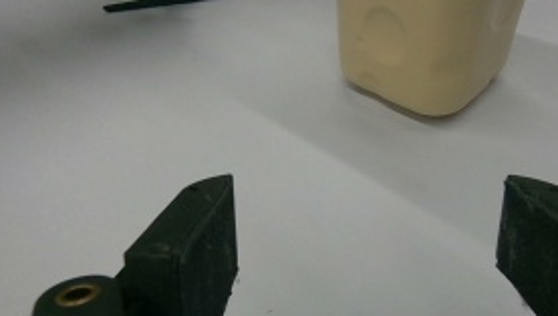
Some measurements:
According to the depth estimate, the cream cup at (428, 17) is 7.5 inches from the camera.
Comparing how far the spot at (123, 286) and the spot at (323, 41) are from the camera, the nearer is the spot at (123, 286).
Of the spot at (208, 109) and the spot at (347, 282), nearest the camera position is the spot at (347, 282).
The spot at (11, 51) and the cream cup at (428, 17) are 11.8 inches apart.
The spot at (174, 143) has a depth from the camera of 9.7 inches.
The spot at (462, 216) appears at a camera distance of 7.3 inches.
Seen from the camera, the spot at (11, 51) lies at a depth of 13.5 inches.
